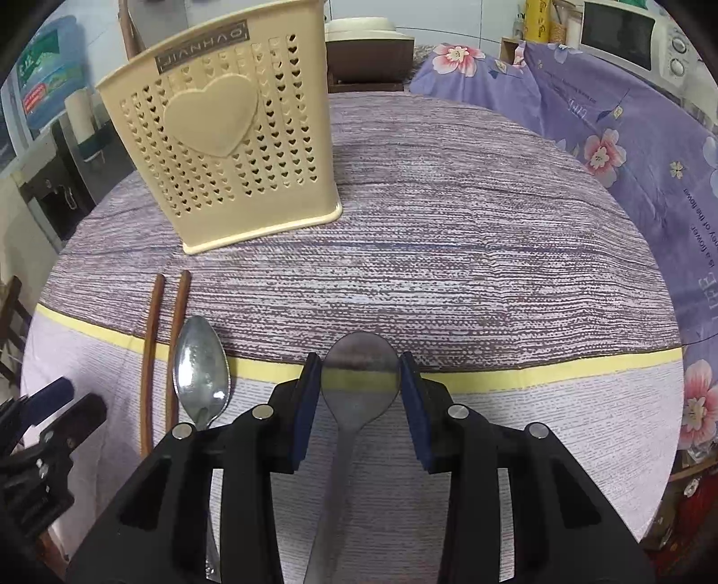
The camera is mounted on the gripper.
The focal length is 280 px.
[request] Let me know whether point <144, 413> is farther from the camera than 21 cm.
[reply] Nope
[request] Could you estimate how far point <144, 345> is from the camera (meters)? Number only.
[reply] 0.14
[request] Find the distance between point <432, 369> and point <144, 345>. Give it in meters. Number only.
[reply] 0.18
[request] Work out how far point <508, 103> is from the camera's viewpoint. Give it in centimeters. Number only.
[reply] 52
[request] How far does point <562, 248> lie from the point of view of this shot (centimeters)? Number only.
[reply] 17
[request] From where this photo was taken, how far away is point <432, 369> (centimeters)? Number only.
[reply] 13
